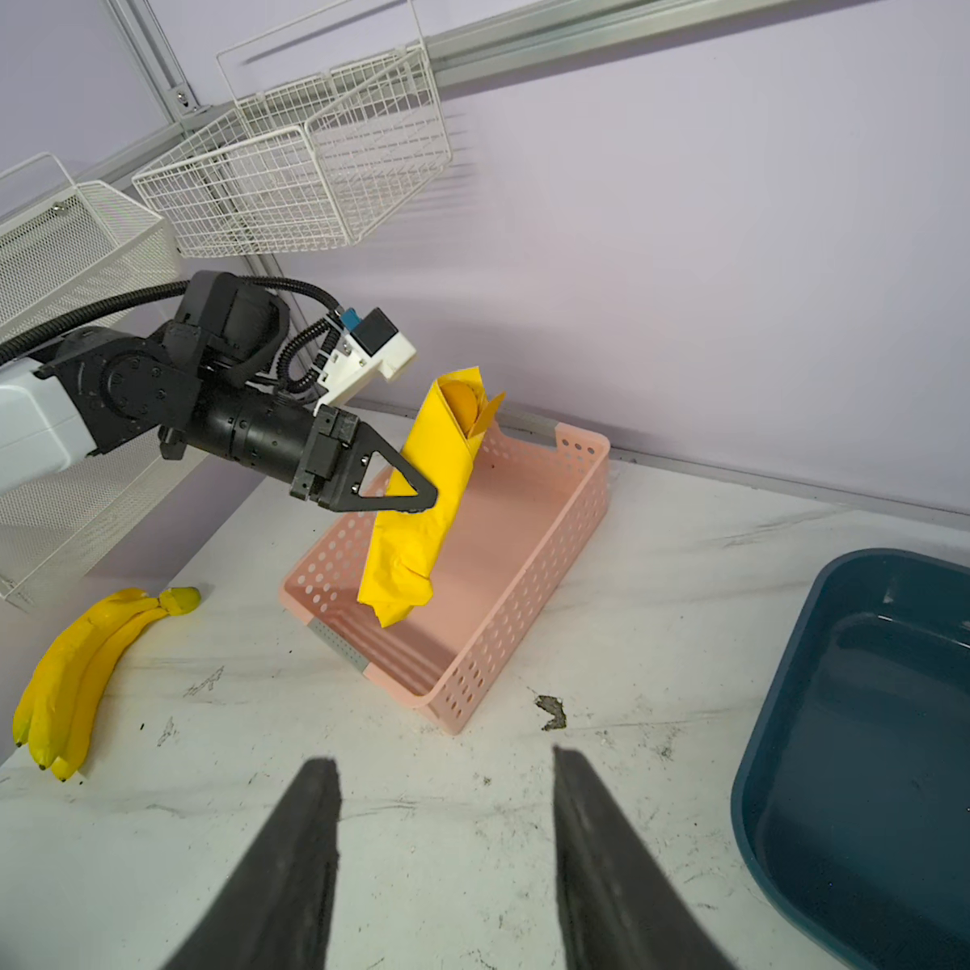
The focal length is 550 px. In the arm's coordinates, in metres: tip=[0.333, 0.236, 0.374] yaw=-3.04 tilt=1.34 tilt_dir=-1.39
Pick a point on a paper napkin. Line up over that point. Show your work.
Paper napkin: at (415, 512)
Spot straight below the gripper: below the image
Error right in the image ≈ -0.073 m
Error up in the image ≈ 0.261 m
Image right, in the arm's axes = (cos(yaw), sin(yaw)) = (cos(-3.04), sin(-3.04)) = (-0.995, -0.101)
Image up, in the arm's axes = (-sin(yaw), cos(yaw)) = (0.101, -0.995)
Move = error right * image right + error up * image up = -0.073 * (-0.995, -0.101) + 0.261 * (0.101, -0.995) = (0.099, -0.252) m
Target = tip + move = (0.333, 0.236) + (0.099, -0.252) = (0.432, -0.016) m
Length of the move = sqrt(0.099^2 + (-0.252)^2) = 0.271 m
Lined up before the move (within 0.02 m)? 0.271 >= 0.02, so no
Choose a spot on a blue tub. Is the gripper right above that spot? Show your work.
Blue tub: at (946, 757)
Spot straight below the gripper: below the image
Error right in the image ≈ 0.235 m
Error up in the image ≈ 0.113 m
Image right, in the arm's axes = (cos(yaw), sin(yaw)) = (cos(-3.04), sin(-3.04)) = (-0.995, -0.101)
Image up, in the arm's axes = (-sin(yaw), cos(yaw)) = (0.101, -0.995)
Move = error right * image right + error up * image up = 0.235 * (-0.995, -0.101) + 0.113 * (0.101, -0.995) = (-0.222, -0.136) m
Target = tip + move = (0.333, 0.236) + (-0.222, -0.136) = (0.111, 0.100) m
Length of the move = sqrt((-0.222)^2 + (-0.136)^2) = 0.260 m
Lined up (within 0.02 m)? 0.260 >= 0.02, so no
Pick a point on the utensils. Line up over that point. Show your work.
Utensils: at (463, 401)
Spot straight below the gripper: below the image
Error right in the image ≈ -0.023 m
Error up in the image ≈ 0.343 m
Image right, in the arm's axes = (cos(yaw), sin(yaw)) = (cos(-3.04), sin(-3.04)) = (-0.995, -0.101)
Image up, in the arm's axes = (-sin(yaw), cos(yaw)) = (0.101, -0.995)
Move = error right * image right + error up * image up = -0.023 * (-0.995, -0.101) + 0.343 * (0.101, -0.995) = (0.058, -0.339) m
Target = tip + move = (0.333, 0.236) + (0.058, -0.339) = (0.391, -0.103) m
Length of the move = sqrt(0.058^2 + (-0.339)^2) = 0.344 m
Lined up before the move (within 0.02 m)? 0.344 >= 0.02, so no
